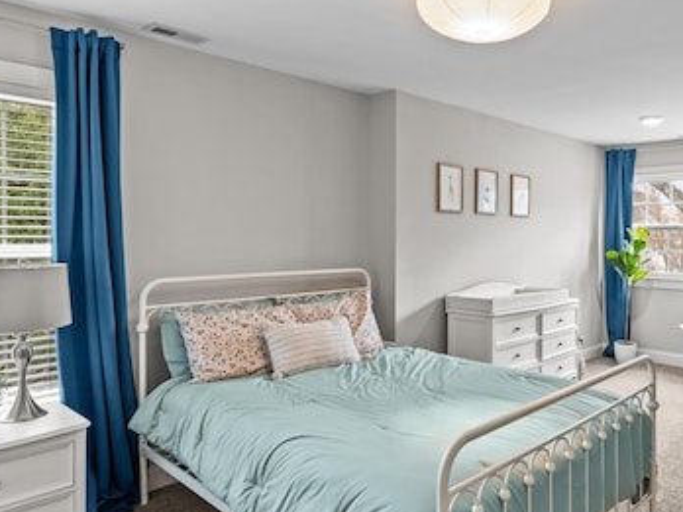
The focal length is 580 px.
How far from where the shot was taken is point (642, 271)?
18.5 feet

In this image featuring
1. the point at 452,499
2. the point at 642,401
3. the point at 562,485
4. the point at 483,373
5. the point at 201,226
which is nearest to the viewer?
the point at 452,499

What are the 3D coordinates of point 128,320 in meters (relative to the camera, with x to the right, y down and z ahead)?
(-1.06, 0.33, 3.28)

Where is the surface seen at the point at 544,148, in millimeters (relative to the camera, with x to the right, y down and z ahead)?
(1985, -1053, 5400)

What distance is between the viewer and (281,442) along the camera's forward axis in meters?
2.22

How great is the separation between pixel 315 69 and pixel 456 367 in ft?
6.63

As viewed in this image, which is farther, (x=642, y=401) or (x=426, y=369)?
(x=426, y=369)

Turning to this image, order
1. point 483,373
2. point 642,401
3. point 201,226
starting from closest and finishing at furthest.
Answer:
point 642,401, point 483,373, point 201,226

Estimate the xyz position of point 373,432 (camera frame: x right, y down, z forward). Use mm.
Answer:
(134, 656, 2202)

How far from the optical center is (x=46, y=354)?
3166 mm

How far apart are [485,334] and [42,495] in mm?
2734

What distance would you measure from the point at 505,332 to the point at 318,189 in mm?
1718

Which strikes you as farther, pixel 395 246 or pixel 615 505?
pixel 395 246

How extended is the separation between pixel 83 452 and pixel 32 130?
60.3 inches

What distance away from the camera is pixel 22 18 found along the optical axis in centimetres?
300

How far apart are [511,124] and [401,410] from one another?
3367 millimetres

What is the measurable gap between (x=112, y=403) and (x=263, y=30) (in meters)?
1.99

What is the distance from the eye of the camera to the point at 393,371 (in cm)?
317

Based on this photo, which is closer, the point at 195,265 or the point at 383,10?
the point at 383,10

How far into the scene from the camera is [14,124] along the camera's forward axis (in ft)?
10.0

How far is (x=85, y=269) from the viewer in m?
3.04

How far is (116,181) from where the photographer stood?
10.2ft

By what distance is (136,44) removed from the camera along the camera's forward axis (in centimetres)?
330
